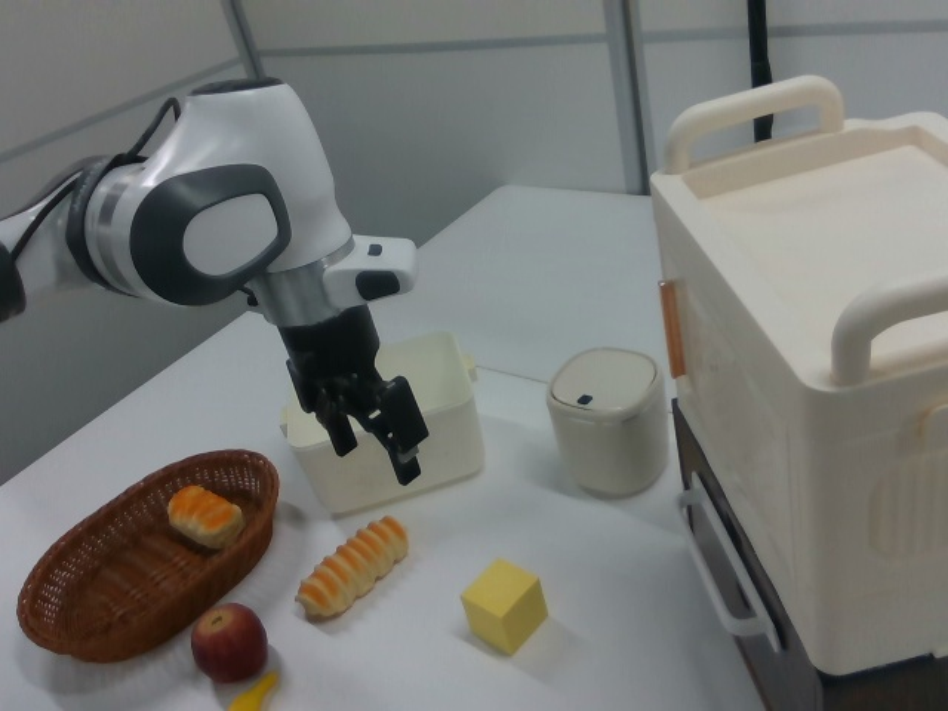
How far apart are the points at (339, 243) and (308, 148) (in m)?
0.076
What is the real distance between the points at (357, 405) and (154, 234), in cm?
23.4
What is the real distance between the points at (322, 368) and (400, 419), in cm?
7.5
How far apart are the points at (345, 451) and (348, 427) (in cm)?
2.3
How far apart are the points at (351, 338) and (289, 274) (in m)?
0.077
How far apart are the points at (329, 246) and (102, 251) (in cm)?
15.8
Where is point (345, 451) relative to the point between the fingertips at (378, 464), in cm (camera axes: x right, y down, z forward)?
-3.3, -0.9, 2.7
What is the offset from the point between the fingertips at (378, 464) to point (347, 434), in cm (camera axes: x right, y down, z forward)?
-3.2, -2.5, 2.5
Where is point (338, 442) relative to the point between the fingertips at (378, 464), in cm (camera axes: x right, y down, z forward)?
-3.9, -1.8, 1.9
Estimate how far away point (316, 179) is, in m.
0.659
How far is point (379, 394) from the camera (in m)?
0.712
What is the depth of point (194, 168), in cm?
59.9
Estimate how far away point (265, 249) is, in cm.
62.2
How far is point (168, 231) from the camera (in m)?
0.578
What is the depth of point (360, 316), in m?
0.721
